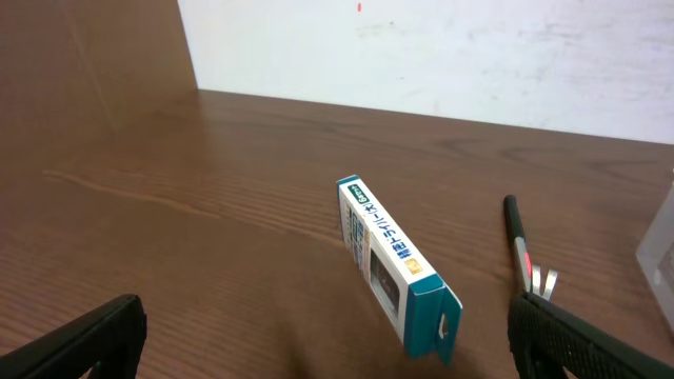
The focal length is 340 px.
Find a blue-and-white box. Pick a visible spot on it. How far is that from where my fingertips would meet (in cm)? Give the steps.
Where the fingertips would meet: at (335, 311), depth ≈ 9.5 cm
Blue-and-white box: at (395, 258), depth ≈ 22.7 cm
Ahead = object depth − fingertip depth = 22.7 − 9.5 = 13.2 cm
Right of the fingertips ≈ 3.8 cm
Down from the fingertips ≈ 1.2 cm
Straight-line distance = √(ahead² + right² + down²) = √(13.2² + 3.8² + 1.2²) = 13.8 cm
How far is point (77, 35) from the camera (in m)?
0.480
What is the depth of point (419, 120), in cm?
58.6
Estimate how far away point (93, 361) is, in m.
0.069
